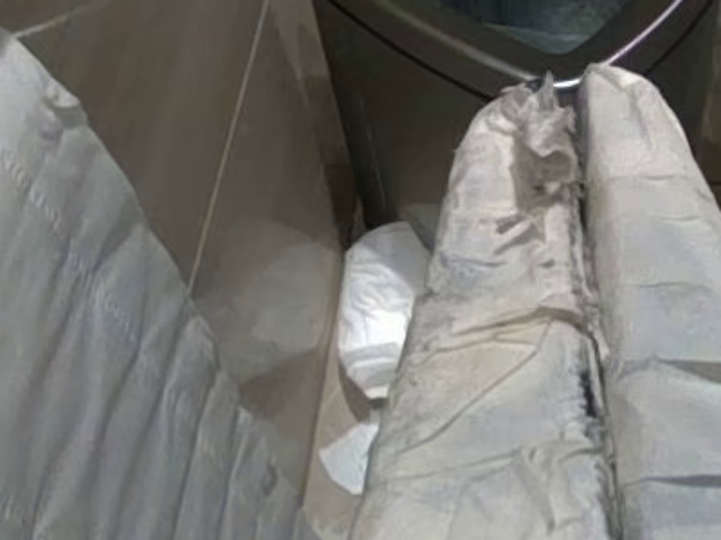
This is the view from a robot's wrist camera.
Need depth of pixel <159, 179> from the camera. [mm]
543

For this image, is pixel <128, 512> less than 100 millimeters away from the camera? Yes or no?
no

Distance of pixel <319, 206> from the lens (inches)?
31.9

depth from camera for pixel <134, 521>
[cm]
29.1

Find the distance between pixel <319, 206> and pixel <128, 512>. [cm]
53.2

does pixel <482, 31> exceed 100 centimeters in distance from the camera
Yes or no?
no

